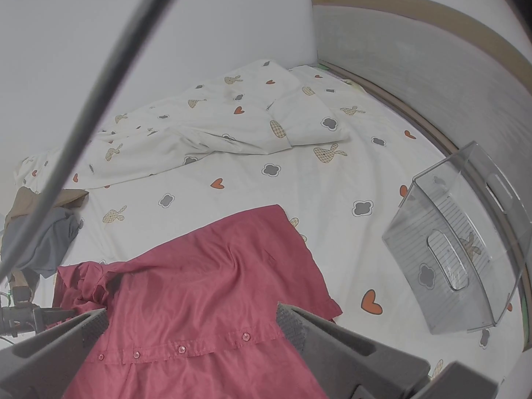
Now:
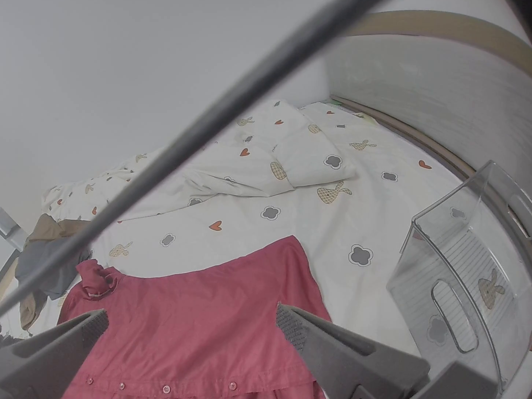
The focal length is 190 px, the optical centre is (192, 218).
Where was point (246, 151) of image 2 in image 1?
[240, 109]
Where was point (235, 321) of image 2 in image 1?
[254, 274]
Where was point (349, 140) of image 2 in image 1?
[339, 104]
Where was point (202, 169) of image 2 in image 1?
[196, 126]
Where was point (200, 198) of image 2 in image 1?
[196, 157]
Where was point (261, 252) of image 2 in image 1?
[269, 207]
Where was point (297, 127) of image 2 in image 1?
[292, 88]
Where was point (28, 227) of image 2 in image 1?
[3, 205]
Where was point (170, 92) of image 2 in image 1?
[153, 48]
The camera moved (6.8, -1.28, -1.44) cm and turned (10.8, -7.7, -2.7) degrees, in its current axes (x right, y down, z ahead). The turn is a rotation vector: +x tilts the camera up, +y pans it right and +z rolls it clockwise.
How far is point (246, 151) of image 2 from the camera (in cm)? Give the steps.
Same point in image 1: (240, 109)
Lens distortion: too large to triangulate
Estimated depth ~ 59.3 cm
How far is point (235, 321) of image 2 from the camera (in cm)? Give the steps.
Same point in image 1: (254, 274)
Lens distortion: too large to triangulate
Estimated depth ~ 28.2 cm
